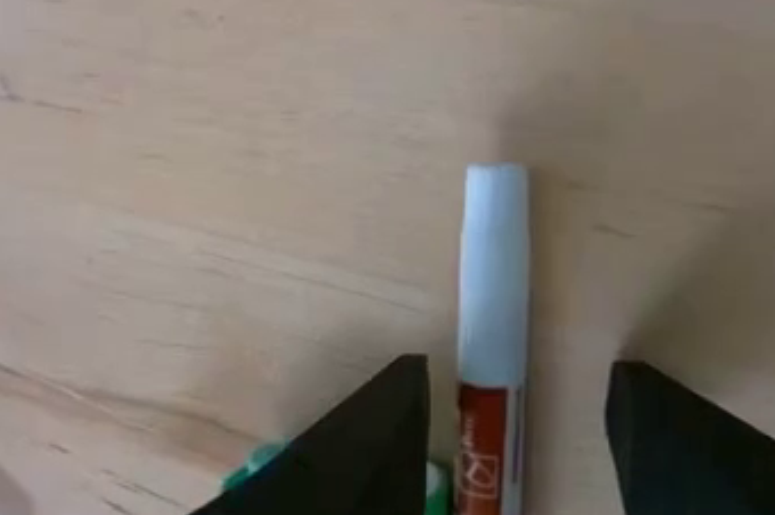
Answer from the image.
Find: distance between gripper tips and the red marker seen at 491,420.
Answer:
0.4in.
